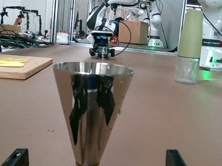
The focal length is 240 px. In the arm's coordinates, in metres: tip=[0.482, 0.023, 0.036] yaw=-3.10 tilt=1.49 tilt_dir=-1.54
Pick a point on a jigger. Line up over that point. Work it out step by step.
Jigger: at (92, 110)
Where the gripper would land: (98, 153)
Offset right in the image ≈ -0.003 m
Offset up in the image ≈ -0.035 m (as if seen from straight overhead; perspective puts the point's pixel above the landing spot)
Image right, in the arm's axes = (cos(yaw), sin(yaw)) = (cos(-3.10), sin(-3.10)) = (-0.999, -0.042)
Image up, in the arm's axes = (-sin(yaw), cos(yaw)) = (0.042, -0.999)
Move = offset right · image right + offset up · image up = -0.003 · (-0.999, -0.042) + (-0.035) · (0.042, -0.999) = (0.002, 0.035) m
Target = tip + move = (0.482, 0.023) + (0.002, 0.035) = (0.484, 0.058) m
Distance to move = √(0.002² + 0.035²) = 0.035 m
Lined up before moving (within 0.02 m)? 0.035 ≥ 0.02, so no
